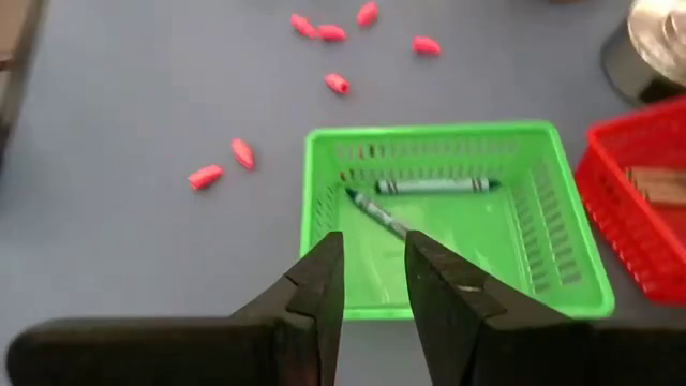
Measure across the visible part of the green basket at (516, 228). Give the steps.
Real size ≈ 15.1 cm
Edge pixels: (302, 221), (586, 220)
Size in the image = √((586 - 302)² + (221 - 220)²) = 284 px
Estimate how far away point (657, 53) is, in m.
0.259
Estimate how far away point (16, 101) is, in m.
0.334
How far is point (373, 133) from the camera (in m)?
0.216
